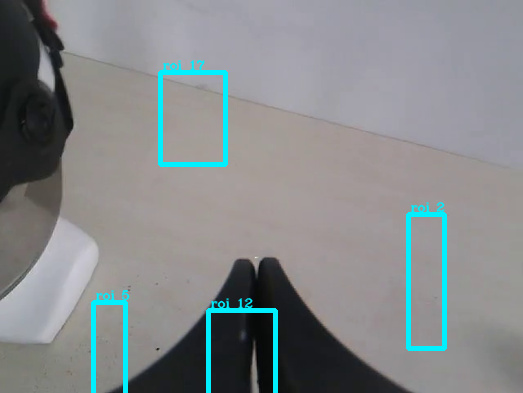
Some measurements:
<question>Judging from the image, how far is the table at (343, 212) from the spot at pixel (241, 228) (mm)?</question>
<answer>~153 mm</answer>
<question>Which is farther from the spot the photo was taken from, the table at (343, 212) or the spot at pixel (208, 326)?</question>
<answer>the table at (343, 212)</answer>
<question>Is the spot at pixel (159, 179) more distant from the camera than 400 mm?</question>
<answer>yes</answer>
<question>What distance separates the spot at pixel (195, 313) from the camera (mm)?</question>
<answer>~463 mm</answer>
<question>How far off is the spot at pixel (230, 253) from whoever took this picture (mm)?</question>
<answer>~521 mm</answer>
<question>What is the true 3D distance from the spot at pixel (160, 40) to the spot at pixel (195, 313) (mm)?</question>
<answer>~453 mm</answer>
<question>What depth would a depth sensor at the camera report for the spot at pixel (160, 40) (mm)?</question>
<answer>~680 mm</answer>
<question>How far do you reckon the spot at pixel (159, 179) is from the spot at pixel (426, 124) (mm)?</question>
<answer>~445 mm</answer>
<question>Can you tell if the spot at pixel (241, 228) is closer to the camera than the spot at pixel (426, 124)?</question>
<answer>yes</answer>
